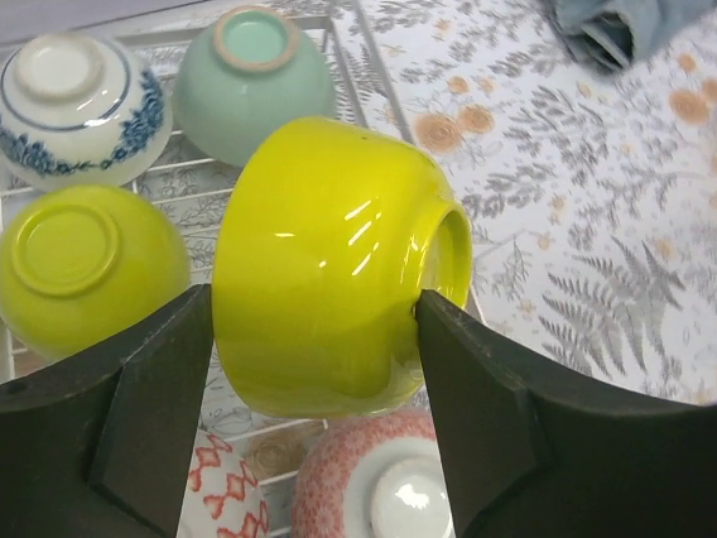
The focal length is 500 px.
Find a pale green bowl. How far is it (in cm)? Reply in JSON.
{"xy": [251, 73], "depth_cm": 30.4}
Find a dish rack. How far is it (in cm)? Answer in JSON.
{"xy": [210, 181], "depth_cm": 38.8}
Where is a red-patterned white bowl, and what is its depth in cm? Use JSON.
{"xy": [370, 481], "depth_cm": 23.4}
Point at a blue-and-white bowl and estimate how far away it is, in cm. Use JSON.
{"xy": [81, 114], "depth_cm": 29.3}
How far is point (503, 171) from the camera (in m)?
0.423
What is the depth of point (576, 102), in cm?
46.0
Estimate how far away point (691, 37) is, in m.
0.508
